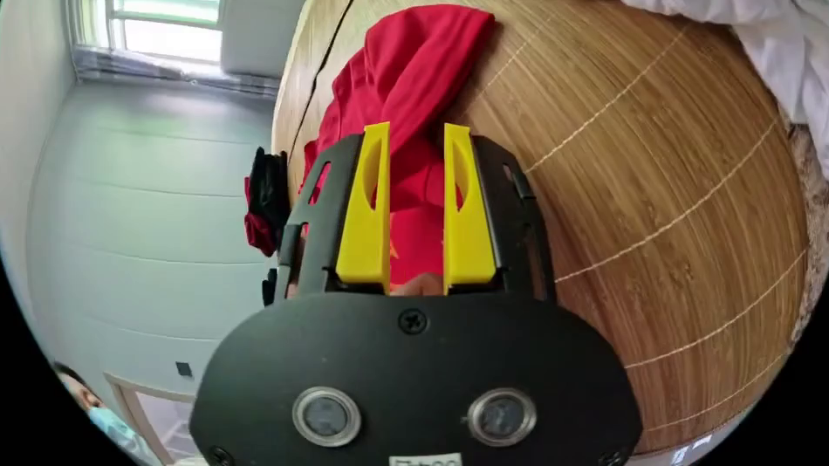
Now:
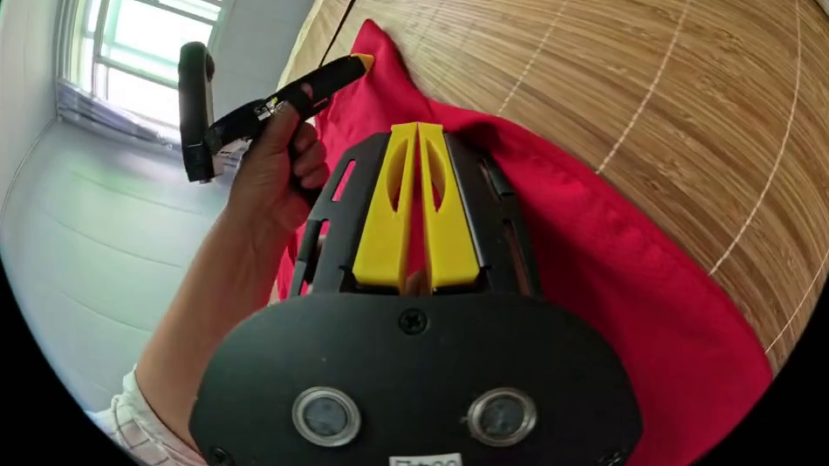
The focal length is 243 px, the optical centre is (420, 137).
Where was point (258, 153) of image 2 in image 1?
moved
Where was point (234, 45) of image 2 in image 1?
out of view
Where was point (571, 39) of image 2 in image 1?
[561, 179]
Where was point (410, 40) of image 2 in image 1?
hidden
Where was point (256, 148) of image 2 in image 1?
moved
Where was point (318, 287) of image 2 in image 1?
on the gripper
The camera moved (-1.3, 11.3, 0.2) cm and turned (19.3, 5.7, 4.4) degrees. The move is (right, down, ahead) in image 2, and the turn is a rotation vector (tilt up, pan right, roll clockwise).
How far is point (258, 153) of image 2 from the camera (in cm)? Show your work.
Match in image 1: it moved, so can't triangulate
Depth ~ 16.5 cm
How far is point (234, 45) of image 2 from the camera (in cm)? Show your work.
Match in image 1: out of view, so can't triangulate
Depth ~ 158.8 cm
